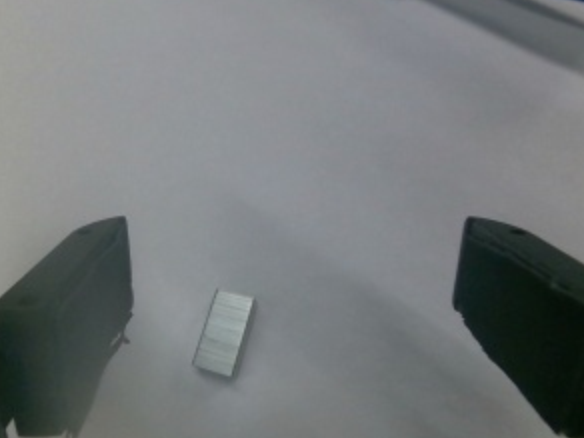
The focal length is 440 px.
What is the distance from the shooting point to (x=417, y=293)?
14.1cm

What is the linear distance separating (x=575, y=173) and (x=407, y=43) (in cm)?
8.0

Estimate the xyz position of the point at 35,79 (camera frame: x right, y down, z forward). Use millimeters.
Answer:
(-119, -65, 189)

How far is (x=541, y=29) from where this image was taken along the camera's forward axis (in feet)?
0.599

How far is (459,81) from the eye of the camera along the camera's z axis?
0.571ft

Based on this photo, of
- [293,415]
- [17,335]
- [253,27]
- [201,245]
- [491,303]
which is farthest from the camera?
[253,27]

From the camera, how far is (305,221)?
6.02 inches

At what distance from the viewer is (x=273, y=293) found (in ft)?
0.469

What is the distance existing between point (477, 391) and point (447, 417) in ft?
0.038

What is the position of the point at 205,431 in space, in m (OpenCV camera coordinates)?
(-0.026, 0.062, 0.126)

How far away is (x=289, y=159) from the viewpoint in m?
0.164

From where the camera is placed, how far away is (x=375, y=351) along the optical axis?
13.4 centimetres

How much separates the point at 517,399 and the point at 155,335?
108 millimetres

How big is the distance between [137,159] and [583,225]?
158 millimetres

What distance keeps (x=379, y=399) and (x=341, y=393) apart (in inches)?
0.43

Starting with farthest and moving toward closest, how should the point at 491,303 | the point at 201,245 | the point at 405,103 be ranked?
the point at 405,103 → the point at 201,245 → the point at 491,303

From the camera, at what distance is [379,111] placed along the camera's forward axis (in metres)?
0.170

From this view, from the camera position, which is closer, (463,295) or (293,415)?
(463,295)

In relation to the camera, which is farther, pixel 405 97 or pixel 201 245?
pixel 405 97

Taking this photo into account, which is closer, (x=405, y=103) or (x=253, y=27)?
(x=405, y=103)

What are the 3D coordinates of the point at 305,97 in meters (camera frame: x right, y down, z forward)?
(0.005, -0.049, 0.176)

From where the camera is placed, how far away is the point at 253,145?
0.167 meters

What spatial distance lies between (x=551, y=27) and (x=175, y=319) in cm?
18.5
